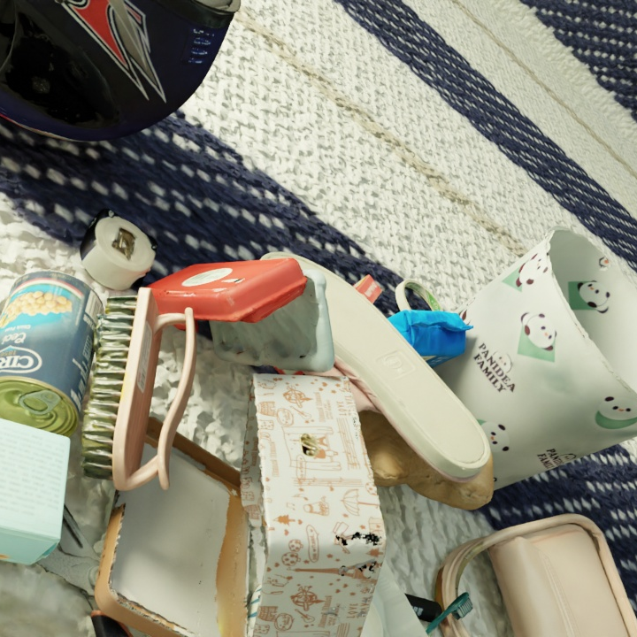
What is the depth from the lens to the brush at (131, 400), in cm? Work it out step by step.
Edge pixels: (151, 292), (116, 488)
Actual size across the view ~ 14.5 cm
Size in pixels = sqrt((151 - 116)**2 + (488 - 292)**2) = 199 px
Focal length ~ 810 px
Distance from the camera = focal length * actual size / size in pixels = 810 * 14.5 / 199 = 59.0 cm
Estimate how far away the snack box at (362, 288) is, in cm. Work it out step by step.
Edge pixels: (376, 280), (284, 373)
Actual size across the view ~ 14.0 cm
Size in pixels = sqrt((376 - 284)**2 + (373 - 280)**2) = 131 px
Distance from the camera = focal length * actual size / size in pixels = 810 * 14.0 / 131 = 86.6 cm
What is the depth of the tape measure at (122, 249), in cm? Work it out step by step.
Edge pixels: (86, 230), (150, 269)
Actual size across the view ~ 6.9 cm
Size in pixels = sqrt((150 - 86)**2 + (269 - 230)**2) = 75 px
Distance from the camera = focal length * actual size / size in pixels = 810 * 6.9 / 75 = 74.5 cm
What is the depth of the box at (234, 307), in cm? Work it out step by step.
Edge pixels: (156, 312), (328, 312)
Actual size across the view ~ 14.4 cm
Size in pixels = 328 - 156 = 172 px
Distance from the camera = focal length * actual size / size in pixels = 810 * 14.4 / 172 = 67.8 cm
